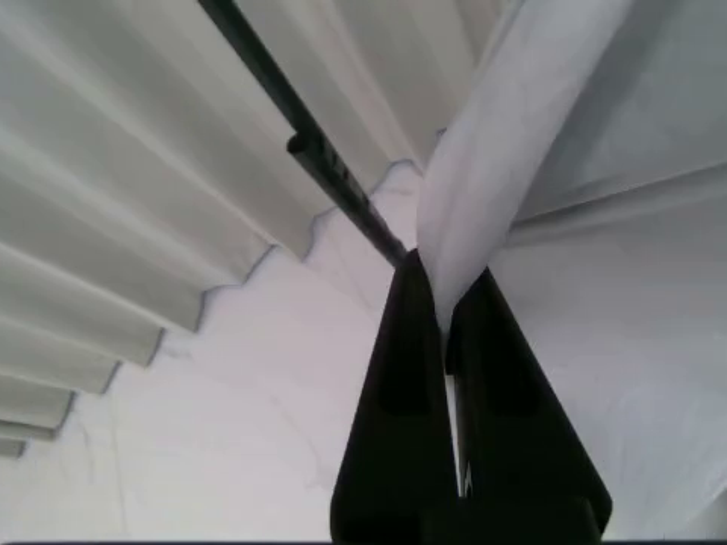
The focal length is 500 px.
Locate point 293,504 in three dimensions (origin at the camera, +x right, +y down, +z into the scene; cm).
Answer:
(-15.4, 51.5, 109.0)

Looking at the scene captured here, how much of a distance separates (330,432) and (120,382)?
734 mm

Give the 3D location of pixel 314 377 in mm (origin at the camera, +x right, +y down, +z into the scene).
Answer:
(-119, 259, 1218)

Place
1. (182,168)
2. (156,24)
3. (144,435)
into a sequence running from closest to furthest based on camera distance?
(156,24), (182,168), (144,435)

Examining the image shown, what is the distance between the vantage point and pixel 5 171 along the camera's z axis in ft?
3.26

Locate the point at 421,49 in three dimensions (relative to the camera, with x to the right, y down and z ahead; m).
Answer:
(0.131, -0.498, 1.084)

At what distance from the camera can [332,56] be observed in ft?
3.39

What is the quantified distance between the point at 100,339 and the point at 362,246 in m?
0.74

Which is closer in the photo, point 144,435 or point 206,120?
point 206,120

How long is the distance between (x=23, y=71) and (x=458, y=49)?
0.84 metres

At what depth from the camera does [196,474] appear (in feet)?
4.04

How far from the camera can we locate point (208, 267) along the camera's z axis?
136.8 centimetres

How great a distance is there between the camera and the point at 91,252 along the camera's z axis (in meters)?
1.18

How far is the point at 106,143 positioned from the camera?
1016mm

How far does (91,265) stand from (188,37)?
589mm

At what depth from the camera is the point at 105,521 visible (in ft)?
4.19

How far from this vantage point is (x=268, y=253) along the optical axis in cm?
146.6

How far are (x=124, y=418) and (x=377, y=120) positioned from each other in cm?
107.5

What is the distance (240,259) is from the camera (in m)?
1.41

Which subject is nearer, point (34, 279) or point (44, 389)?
point (34, 279)

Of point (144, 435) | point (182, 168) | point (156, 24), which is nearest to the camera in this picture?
point (156, 24)

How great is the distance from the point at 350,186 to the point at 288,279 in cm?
91.3

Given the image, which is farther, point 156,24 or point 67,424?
point 67,424
